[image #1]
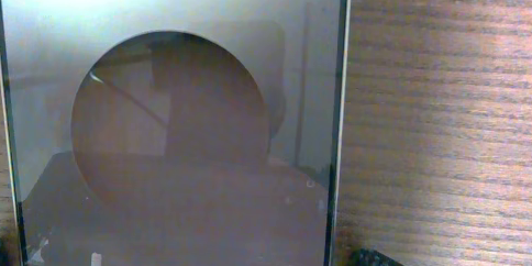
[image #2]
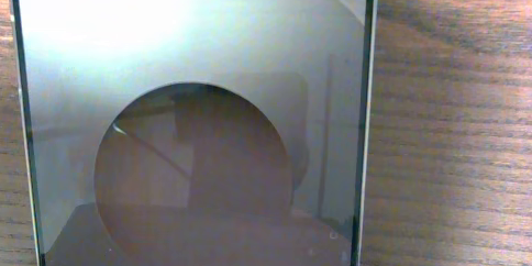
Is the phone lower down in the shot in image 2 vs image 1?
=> Yes.
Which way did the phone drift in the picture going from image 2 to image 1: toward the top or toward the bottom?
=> Toward the top.
